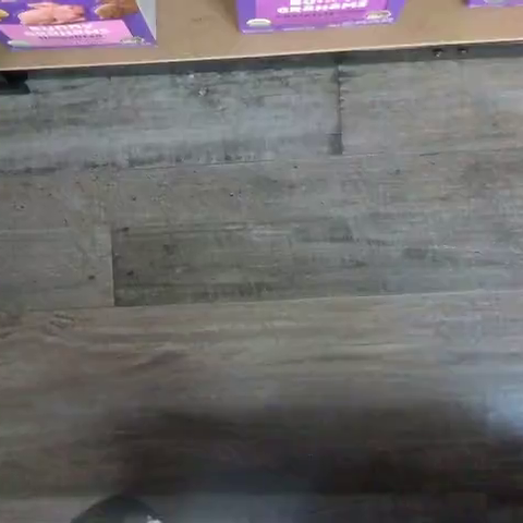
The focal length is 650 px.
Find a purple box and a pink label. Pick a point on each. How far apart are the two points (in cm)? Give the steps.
Purple box: pixel (24, 24), depth ≈ 53.2 cm
Pink label: pixel (109, 32), depth ≈ 55.8 cm
Gap across the image ≈ 6.5 cm
Depth gap = 55.8 - 53.2 = 2.6 cm
Straight-line distance = √(gap across the image² + depth gap²) = √(6.5² + 2.6²) = 7.0 cm
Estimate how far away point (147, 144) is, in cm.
68.0
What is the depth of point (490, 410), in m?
0.65
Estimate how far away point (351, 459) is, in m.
0.66
